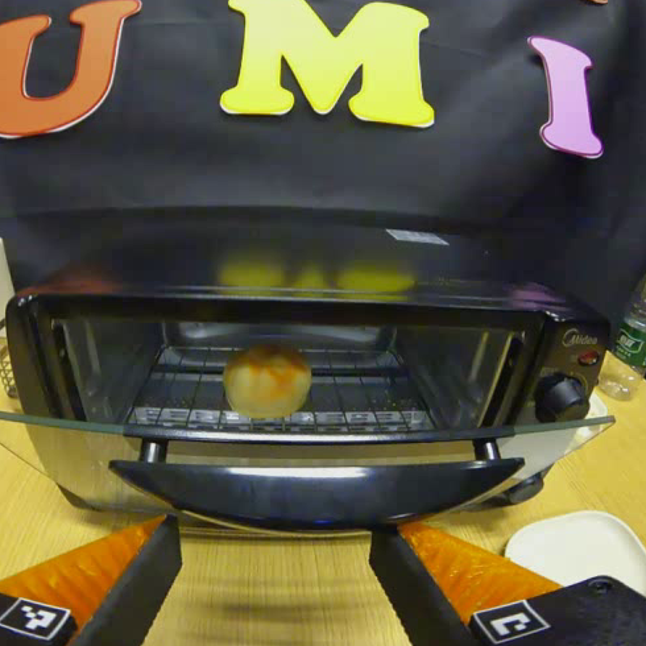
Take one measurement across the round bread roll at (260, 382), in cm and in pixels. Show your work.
Real size ≈ 6.0 cm
Opposite edges: (223, 382), (310, 382)
Size in pixels = 310 - 223 = 87 px
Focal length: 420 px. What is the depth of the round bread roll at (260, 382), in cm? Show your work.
Depth = focal length * real size / size in pixels = 420 * 6.0 / 87 = 29.0 cm
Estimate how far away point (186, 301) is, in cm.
16.5
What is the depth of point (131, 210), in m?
0.545
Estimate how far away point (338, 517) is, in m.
0.114
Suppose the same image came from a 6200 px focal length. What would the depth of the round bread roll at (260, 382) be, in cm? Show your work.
Depth = focal length * real size / size in pixels = 6200 * 6.0 / 87 = 427.6 cm
